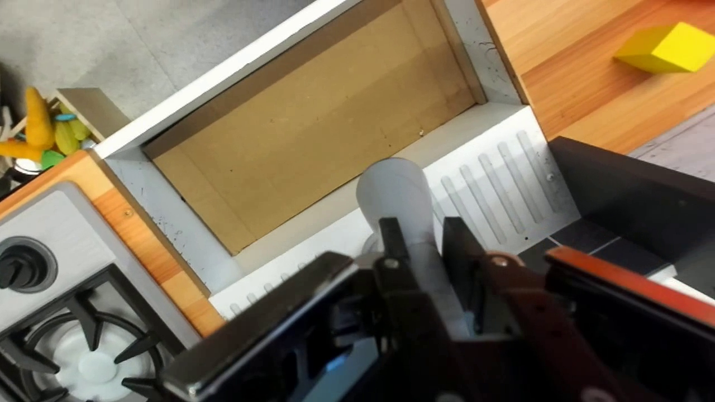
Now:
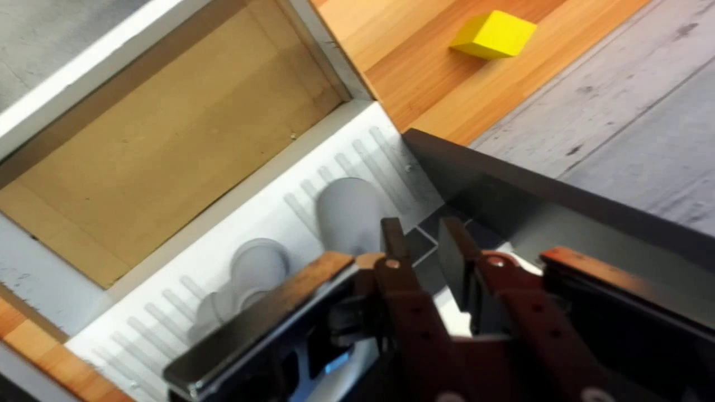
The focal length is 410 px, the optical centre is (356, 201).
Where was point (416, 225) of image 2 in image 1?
[549, 236]
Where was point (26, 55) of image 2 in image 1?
[164, 36]
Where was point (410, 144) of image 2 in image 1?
[556, 153]
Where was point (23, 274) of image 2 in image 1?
[178, 231]
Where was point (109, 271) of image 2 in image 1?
[238, 239]
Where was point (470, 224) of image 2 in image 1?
[617, 243]
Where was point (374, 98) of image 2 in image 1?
[525, 102]
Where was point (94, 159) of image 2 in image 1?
[242, 135]
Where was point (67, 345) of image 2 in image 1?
[210, 300]
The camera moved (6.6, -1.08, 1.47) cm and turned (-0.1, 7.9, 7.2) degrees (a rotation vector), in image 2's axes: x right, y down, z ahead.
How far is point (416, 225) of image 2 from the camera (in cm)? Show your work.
In image 1: (549, 236)
Lens distortion: small
Without the rotation = (549, 236) rotated by (0.1, -7.9, -7.2) degrees = (486, 214)
Shift in x = 486 - 416 = 70 px
Pixels from centre = 486 - 356 = 130 px
Depth = (focal length * move right - pixels from centre * move ahead) / shift = (410 * 6.6 - 130 * 1.47) / 70 = (2706 - 191.1) / 70 = 2514.9 / 70 = 35.9 cm
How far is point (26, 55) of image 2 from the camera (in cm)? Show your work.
In image 1: (164, 36)
Lens distortion: small
Without the rotation = (164, 36) rotated by (0.1, -7.9, -7.2) degrees = (68, 53)
Shift in x = 68 - 26 = 42 px
Pixels from centre = 68 - 356 = -288 px
Depth = (focal length * move right - pixels from centre * move ahead) / shift = (410 * 6.6 - (-288) * 1.47) / 42 = (2706 - (-423.36)) / 42 = 3129.36 / 42 = 74.5 cm
